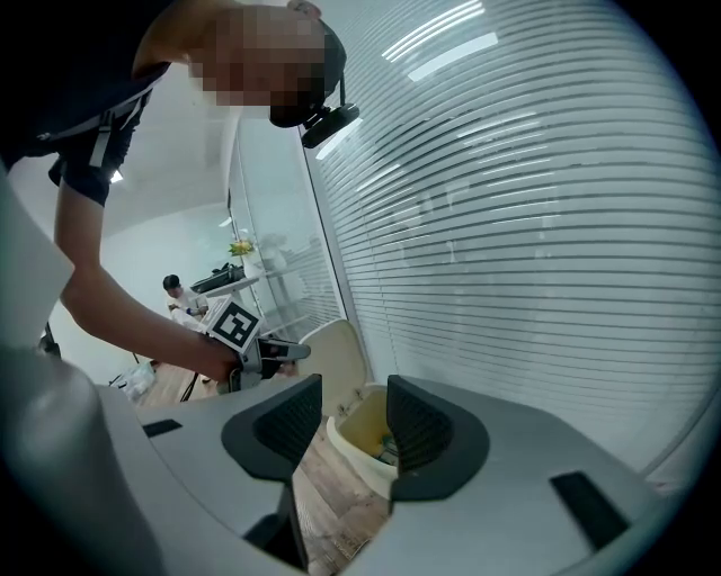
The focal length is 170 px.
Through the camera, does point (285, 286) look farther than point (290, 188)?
Yes

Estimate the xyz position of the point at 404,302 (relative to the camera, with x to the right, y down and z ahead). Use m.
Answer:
(0.114, 0.039, 0.429)

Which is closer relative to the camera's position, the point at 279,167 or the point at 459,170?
the point at 459,170

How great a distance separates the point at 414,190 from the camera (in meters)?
0.31

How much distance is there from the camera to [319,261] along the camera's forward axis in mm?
633

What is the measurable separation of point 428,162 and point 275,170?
2.284 ft

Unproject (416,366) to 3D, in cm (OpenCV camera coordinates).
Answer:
(16.7, 23.9, 47.2)

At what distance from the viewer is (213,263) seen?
6.683 feet

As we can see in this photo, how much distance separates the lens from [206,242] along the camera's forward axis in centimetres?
193.6

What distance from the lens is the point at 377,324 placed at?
1.753 feet

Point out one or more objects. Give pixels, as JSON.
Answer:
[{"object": "lid", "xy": [338, 350]}, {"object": "bin", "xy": [357, 467]}]

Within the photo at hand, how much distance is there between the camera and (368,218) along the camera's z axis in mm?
414

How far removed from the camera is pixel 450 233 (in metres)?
0.29

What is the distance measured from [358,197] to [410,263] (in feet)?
0.72

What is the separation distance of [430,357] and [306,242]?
0.59 meters

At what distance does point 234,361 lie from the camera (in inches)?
7.62

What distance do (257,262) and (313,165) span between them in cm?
100.9

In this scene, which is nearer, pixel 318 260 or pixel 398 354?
pixel 398 354
